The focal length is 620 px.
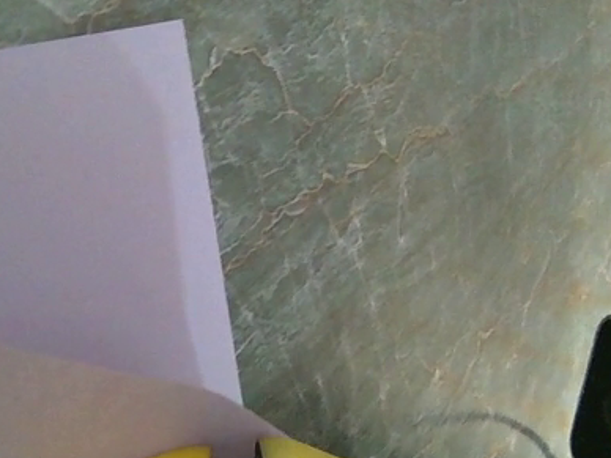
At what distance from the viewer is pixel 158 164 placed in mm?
107

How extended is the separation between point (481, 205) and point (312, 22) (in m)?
0.11

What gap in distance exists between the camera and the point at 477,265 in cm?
23.0

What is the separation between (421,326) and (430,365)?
0.73 inches

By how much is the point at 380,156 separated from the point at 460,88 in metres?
0.05

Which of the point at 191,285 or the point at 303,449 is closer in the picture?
the point at 303,449

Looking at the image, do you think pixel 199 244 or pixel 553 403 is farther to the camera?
pixel 553 403

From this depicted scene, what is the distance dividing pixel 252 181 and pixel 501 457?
0.22 meters

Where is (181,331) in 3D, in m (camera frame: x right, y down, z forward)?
(-0.024, 0.020, 0.117)

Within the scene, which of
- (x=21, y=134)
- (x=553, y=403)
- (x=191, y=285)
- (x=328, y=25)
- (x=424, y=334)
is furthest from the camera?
(x=553, y=403)

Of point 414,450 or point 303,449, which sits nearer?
point 303,449

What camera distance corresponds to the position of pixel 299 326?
5.87 inches

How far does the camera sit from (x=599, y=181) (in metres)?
0.34

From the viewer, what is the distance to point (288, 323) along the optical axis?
146 millimetres

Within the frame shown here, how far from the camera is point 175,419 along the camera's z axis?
10.8 centimetres

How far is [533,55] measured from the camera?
9.56 inches

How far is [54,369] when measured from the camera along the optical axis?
0.307ft

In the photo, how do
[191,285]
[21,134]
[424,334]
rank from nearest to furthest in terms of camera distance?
1. [21,134]
2. [191,285]
3. [424,334]

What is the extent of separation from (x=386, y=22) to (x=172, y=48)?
7.1cm

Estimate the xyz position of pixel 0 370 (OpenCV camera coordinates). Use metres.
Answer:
(-0.045, 0.021, 0.086)

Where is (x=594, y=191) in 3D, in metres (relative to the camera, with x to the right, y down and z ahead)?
(0.147, -0.019, 0.338)

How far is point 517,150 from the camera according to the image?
24.4 centimetres
